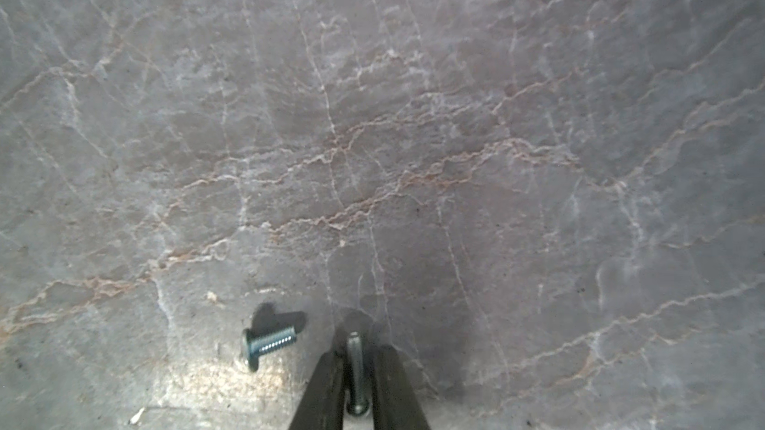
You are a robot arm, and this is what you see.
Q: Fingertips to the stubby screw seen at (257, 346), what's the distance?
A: Approximately 34 millimetres.
